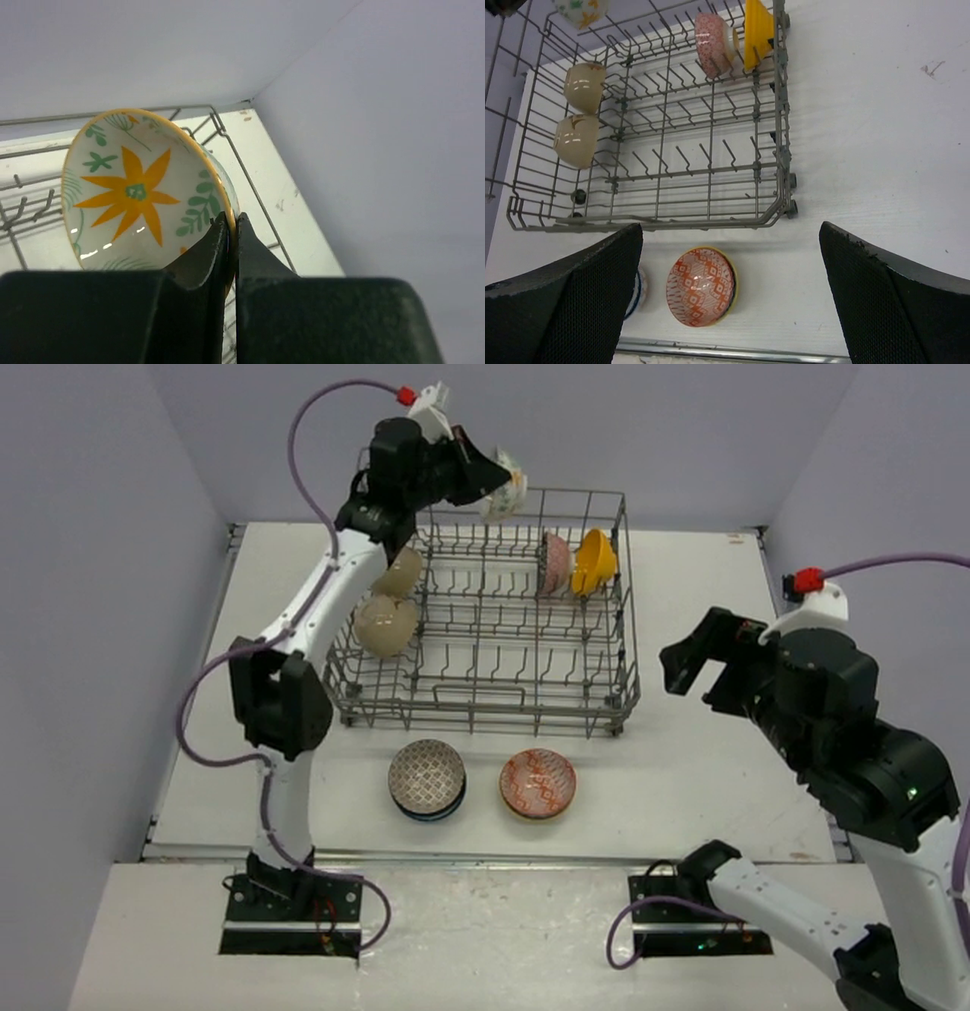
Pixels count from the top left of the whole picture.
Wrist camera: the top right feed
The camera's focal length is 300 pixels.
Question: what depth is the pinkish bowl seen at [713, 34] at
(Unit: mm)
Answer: ~499 mm

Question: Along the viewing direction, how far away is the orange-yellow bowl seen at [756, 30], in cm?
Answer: ~46.7 cm

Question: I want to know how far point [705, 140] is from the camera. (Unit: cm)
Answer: ~58.6 cm

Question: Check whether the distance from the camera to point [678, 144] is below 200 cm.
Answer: Yes

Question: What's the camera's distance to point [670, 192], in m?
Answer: ~0.587 m

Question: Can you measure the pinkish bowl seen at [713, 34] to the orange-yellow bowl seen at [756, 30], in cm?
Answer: ~7.8 cm

